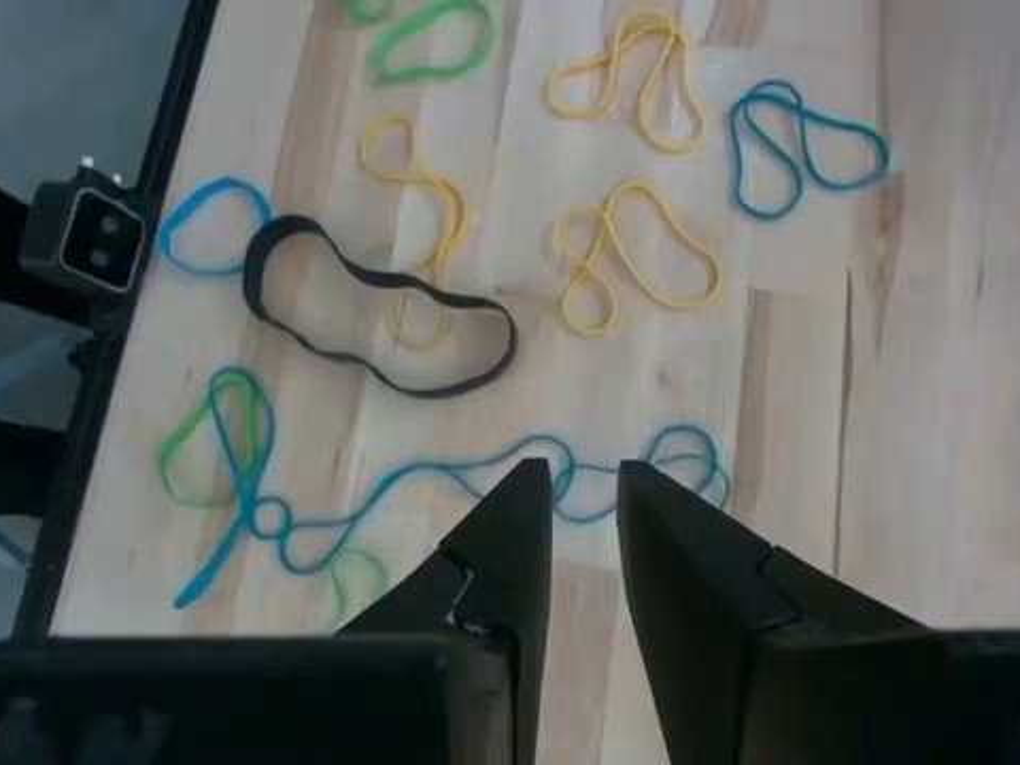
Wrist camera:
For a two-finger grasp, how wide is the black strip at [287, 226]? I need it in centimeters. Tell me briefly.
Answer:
The width of the black strip at [287, 226] is 5.0 cm.
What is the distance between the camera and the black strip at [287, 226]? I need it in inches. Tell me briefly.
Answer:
The black strip at [287, 226] lies at roughly 14.4 in from the camera.
